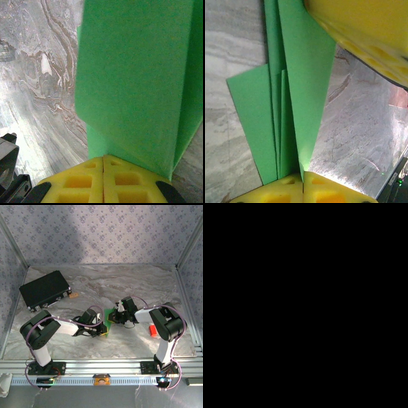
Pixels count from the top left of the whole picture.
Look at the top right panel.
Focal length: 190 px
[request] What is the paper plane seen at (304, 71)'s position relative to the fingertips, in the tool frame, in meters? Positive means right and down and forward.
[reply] (0.001, -0.055, 0.004)
